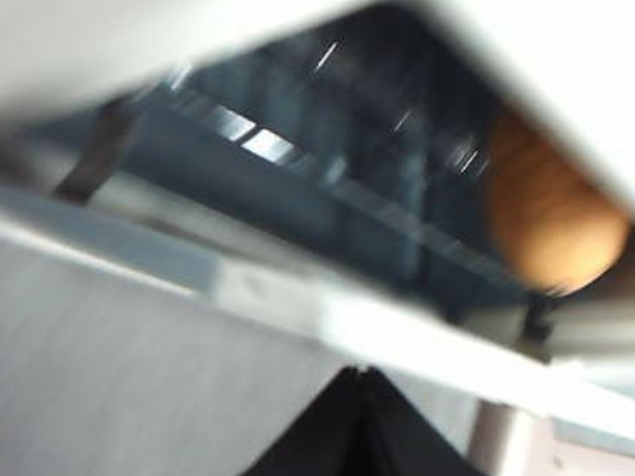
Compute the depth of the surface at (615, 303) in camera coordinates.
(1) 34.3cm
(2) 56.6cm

1

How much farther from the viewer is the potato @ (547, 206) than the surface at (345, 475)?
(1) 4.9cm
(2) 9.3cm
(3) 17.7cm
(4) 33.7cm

3

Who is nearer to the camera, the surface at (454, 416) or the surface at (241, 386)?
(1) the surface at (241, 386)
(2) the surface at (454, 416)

1

